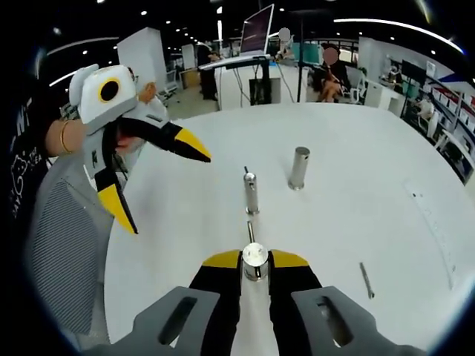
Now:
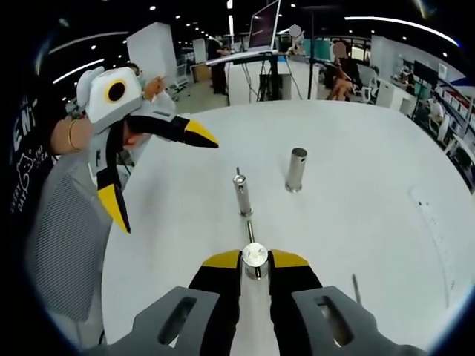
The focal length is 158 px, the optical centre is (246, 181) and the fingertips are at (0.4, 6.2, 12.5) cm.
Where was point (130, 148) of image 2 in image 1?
[122, 153]
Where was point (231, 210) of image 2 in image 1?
[232, 211]
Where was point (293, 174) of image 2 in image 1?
[296, 172]
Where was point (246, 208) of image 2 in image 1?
[253, 206]
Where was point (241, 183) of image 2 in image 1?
[251, 180]
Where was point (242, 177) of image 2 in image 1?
[252, 175]
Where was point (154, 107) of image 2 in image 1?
[148, 110]
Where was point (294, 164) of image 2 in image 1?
[298, 162]
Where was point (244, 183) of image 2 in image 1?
[254, 181]
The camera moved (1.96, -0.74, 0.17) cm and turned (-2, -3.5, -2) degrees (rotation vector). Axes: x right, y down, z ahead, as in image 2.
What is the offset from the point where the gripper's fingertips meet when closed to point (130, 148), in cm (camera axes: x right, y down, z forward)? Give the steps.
Same point in image 1: (122, 153)
Lens distortion: too large to triangulate
Depth by eye ≈ 18.9 cm
Right of the camera ≈ -17.8 cm
Down from the camera ≈ -5.0 cm
From the fingertips = (right, down, depth) − fingertips = (-17.8, -5.0, 18.9) − (0.4, 6.2, 12.5) = (-18.2, -11.2, 6.4) cm
Would closing now pinch that exact spot? no
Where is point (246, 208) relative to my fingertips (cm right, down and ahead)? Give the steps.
Same point in image 1: (253, 206)
Lens distortion: small
Corrected for the turn = (253, 206) rotated by (2, 3.5, 2) degrees = (262, 201)
Disparity in x = 262 − 246 = 16 px
Pixels from centre = 262 − 246 = 16 px
Depth = (focal length × move right − pixels from centre × move ahead) / disparity = (158 × 1.96 − 16 × 0.17) / 16 = (309.68 − 2.72) / 16 = 306.96 / 16 = 19.2 cm
Right of the camera = (x − centre x) × depth / focal length = (246 − 246) × 19.2 / 158 = 0.0 cm
Down from the camera = (y − centre y) × depth / focal length = (208 − 181) × 19.2 / 158 = 3.3 cm
From the fingertips = (right, down, depth) − fingertips = (0.0, 3.3, 19.2) − (0.4, 6.2, 12.5) = (-0.4, -2.9, 6.7) cm
Would closing now pinch that exact spot? no
